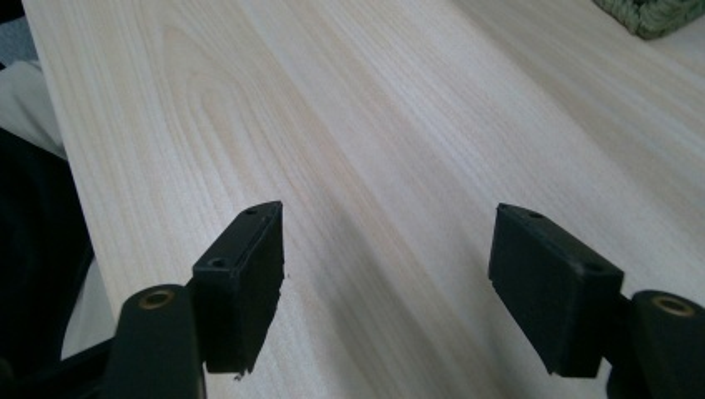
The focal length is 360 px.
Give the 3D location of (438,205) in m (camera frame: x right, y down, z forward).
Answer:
(0.031, 0.002, 0.129)

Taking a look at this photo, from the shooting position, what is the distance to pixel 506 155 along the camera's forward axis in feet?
0.428

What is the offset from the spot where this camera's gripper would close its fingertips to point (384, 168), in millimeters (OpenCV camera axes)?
(4, -18, 25)

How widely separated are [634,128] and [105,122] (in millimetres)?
221

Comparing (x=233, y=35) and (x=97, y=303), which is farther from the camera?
(x=97, y=303)

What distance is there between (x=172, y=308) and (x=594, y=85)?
154 millimetres

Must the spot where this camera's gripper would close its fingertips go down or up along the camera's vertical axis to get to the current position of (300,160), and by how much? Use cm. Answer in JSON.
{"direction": "up", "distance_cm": 2.2}

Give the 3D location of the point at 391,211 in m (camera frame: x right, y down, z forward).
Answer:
(0.014, 0.005, 0.131)

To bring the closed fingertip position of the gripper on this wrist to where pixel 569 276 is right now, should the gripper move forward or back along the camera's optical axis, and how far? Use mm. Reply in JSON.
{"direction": "back", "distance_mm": 46}

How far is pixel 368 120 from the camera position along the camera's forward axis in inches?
5.73

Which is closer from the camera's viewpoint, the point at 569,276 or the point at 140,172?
the point at 569,276

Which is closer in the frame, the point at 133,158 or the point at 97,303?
the point at 133,158

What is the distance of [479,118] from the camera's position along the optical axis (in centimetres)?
13.7

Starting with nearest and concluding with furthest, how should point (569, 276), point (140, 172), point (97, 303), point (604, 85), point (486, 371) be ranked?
point (569, 276), point (486, 371), point (604, 85), point (140, 172), point (97, 303)

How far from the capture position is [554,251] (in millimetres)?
72

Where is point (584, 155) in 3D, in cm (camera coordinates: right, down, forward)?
(8.1, -1.5, 12.6)

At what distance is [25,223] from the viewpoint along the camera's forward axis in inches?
9.32

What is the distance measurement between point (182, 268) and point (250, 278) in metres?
0.080

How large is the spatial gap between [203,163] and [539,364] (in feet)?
0.468

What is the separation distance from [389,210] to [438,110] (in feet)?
0.147

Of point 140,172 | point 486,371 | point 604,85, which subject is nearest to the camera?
point 486,371

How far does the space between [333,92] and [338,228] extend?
0.195 ft

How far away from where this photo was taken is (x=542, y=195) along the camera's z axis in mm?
124

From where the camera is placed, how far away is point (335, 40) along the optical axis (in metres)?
0.162

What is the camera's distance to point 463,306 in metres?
0.116

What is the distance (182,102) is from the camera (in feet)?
0.544

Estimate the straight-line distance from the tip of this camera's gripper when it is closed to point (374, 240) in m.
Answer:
0.018
